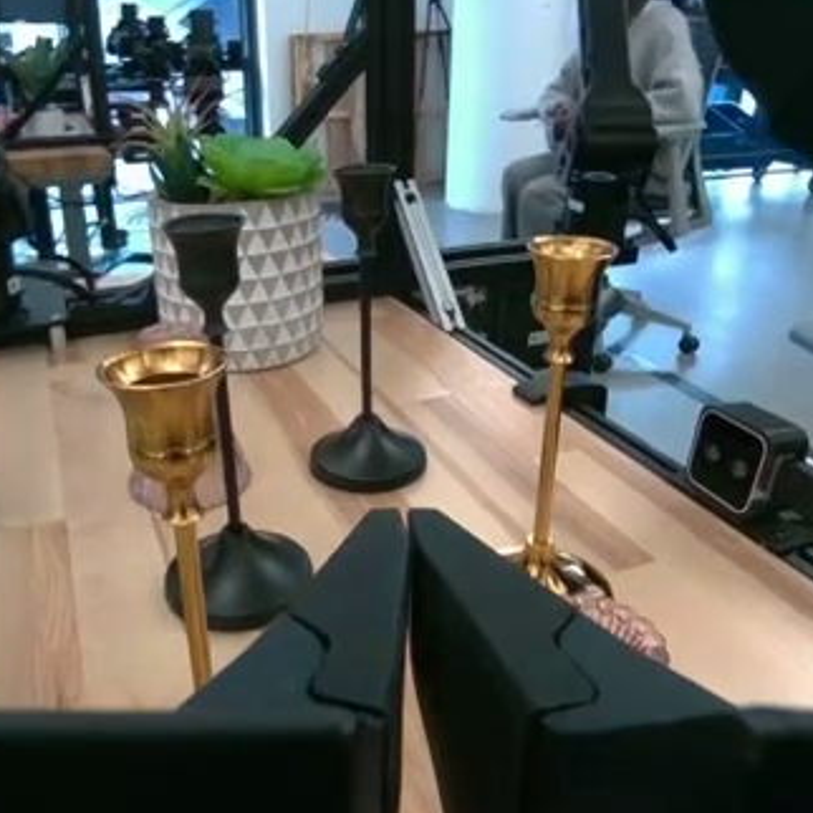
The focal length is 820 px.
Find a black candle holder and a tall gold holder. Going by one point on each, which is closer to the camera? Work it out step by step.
Black candle holder: at (369, 460), depth: about 46.9 cm
Tall gold holder: at (162, 377), depth: about 20.8 cm
Compare the depths: 20.8 < 46.9
Closer: tall gold holder
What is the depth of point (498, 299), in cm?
83.0
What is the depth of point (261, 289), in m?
0.601
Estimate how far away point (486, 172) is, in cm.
442.6
